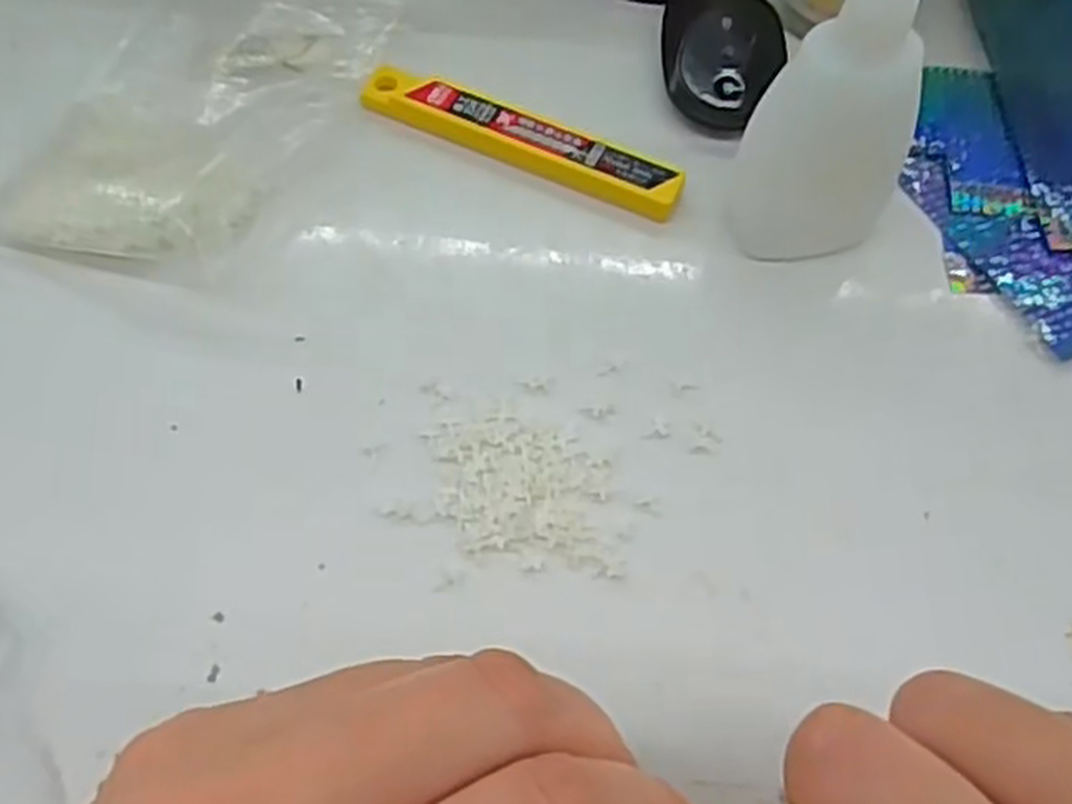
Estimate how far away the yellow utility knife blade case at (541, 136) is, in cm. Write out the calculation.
Opposite edges: (368, 79), (678, 199)
True span ≈ 10.0 cm
Span in pixels = √((678 − 368)² + (199 − 79)²) = 332 px
Focal length ≈ 980 px
Depth = focal length × true span / span in pixels = 980 × 10.0 / 332 = 29.5 cm
